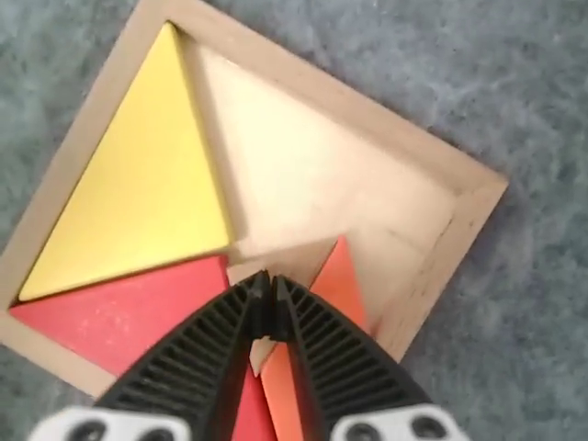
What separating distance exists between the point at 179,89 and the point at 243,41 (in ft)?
0.078

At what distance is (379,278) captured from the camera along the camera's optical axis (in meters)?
0.127

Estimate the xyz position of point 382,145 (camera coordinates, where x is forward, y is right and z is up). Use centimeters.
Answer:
(12.5, 2.8, 2.1)

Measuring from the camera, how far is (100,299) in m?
0.129

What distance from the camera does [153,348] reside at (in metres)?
0.092

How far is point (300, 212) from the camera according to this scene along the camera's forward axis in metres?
0.129

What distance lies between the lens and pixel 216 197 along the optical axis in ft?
0.413

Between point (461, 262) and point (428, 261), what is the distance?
16 millimetres

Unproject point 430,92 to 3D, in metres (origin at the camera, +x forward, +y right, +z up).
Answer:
(0.127, 0.043, 0.037)

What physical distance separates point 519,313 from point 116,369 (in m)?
0.125

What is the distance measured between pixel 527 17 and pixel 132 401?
14.5cm

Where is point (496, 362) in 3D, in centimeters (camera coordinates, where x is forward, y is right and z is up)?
(13.1, 6.4, -4.6)

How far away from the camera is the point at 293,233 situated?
129 millimetres

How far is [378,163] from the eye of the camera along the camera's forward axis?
126 millimetres

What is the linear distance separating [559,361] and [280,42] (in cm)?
13.1

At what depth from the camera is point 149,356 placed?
0.297 ft

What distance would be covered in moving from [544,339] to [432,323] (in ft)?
0.113

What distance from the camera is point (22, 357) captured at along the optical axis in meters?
0.139
